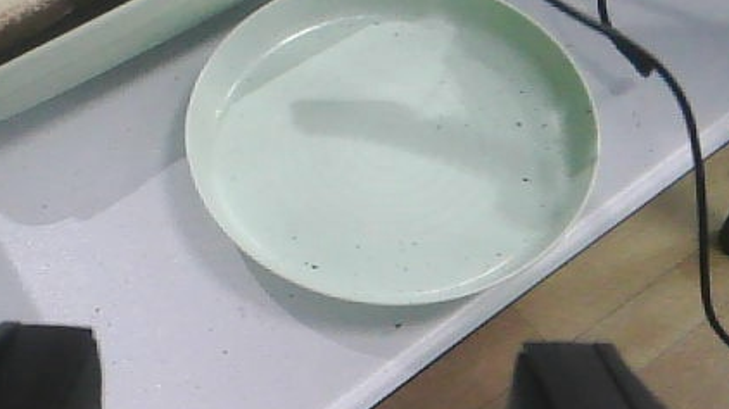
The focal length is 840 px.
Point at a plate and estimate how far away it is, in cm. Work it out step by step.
Position in the image: (391, 130)
Edges: (187, 139), (596, 139)
Size in the image = 596 - 187 = 409 px
Actual size: about 18.3 cm
Depth = focal length * actual size / size in the image = 840 * 18.3 / 409 = 37.6 cm
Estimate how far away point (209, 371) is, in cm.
34.3
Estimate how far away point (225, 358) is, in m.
0.346
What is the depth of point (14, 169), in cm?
39.8
